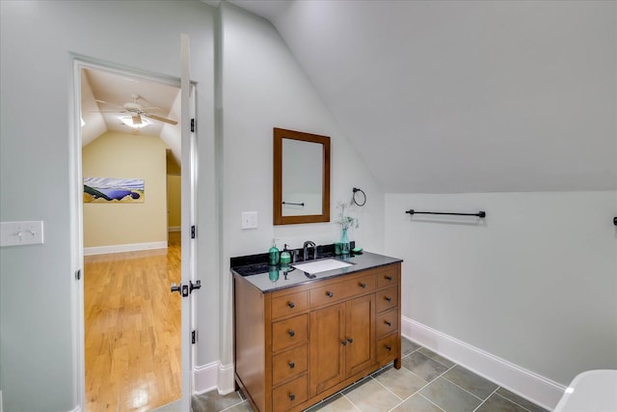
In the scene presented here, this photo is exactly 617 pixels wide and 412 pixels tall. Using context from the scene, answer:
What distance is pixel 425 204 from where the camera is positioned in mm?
2408

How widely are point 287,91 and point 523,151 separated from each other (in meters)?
1.65

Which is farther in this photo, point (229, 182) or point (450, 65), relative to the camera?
point (229, 182)

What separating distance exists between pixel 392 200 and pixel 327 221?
2.68 ft

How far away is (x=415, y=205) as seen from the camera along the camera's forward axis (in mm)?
2486

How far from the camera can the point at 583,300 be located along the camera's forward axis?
1.57 meters

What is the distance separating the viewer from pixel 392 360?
209 centimetres

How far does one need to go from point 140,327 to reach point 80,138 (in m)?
2.04

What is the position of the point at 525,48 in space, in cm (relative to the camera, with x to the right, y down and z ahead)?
(101, -73, 123)

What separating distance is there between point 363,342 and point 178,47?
2361mm

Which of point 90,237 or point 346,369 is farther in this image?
point 90,237

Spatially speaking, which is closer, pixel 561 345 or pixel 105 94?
pixel 561 345

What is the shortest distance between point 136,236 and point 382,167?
608 cm

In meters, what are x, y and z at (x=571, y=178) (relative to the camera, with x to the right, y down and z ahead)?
(1.54, -0.16, 1.55)

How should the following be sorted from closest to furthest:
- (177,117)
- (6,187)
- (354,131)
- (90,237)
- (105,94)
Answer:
1. (6,187)
2. (354,131)
3. (105,94)
4. (177,117)
5. (90,237)

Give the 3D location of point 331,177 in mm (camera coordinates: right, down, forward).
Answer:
(202, -258, 2357)

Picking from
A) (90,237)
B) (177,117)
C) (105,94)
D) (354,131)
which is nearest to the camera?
(354,131)

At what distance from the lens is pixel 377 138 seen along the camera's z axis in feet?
7.34

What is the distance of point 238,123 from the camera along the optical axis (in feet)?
6.10

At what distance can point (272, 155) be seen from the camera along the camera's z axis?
202cm

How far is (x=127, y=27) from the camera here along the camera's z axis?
63.1 inches

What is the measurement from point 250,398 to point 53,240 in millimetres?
1444

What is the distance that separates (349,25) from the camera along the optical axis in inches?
65.9
